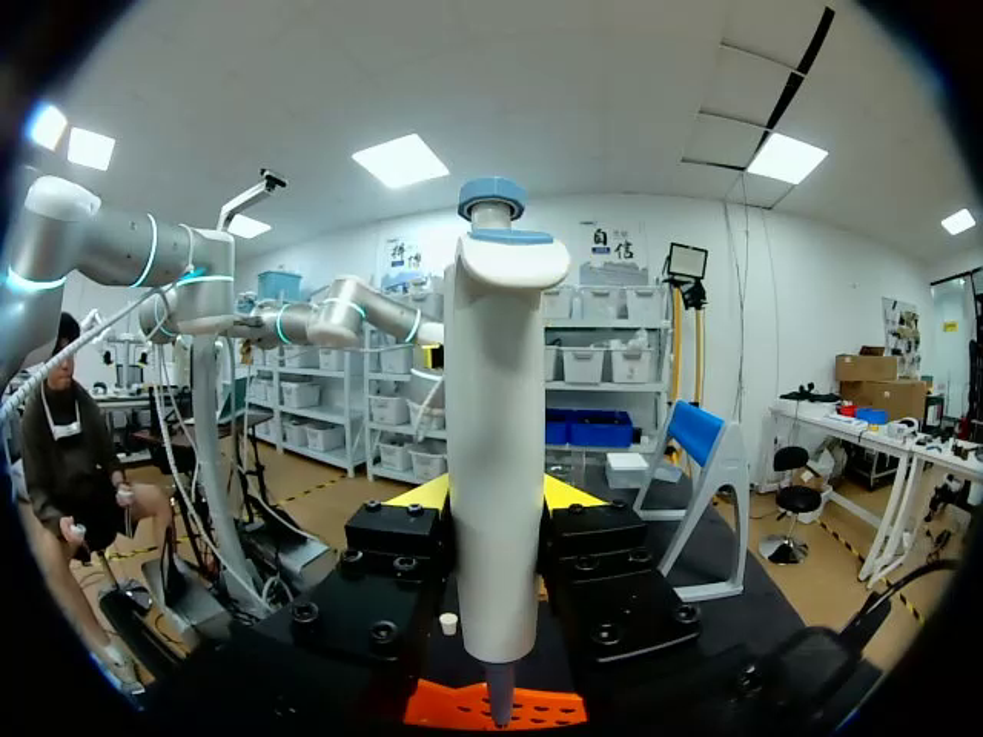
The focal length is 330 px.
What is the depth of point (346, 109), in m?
1.436
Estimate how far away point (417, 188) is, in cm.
261.7
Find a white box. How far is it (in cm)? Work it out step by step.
Pixel: (581, 361)
Opposite edges: (564, 365), (602, 365)
Size in the image = 602 − 564 = 38 px
Actual size ≈ 25.1 cm
Depth = focal length × actual size ÷ size in the image = 330 × 25.1 ÷ 38 = 218.0 cm
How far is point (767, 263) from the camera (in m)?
2.154
